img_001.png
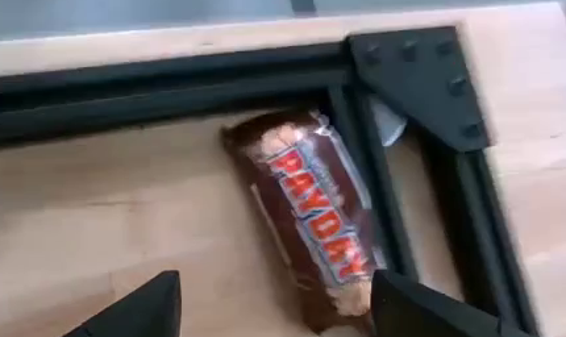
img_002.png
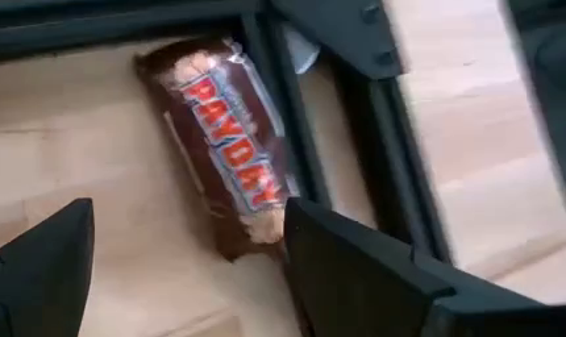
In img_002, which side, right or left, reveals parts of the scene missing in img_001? Right.
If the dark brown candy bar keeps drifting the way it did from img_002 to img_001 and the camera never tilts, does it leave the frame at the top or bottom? Bottom.
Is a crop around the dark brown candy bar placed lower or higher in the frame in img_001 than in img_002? Lower.
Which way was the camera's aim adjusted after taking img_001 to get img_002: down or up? Down.
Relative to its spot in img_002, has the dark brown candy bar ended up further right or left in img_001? Right.
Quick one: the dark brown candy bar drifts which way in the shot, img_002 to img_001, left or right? Right.
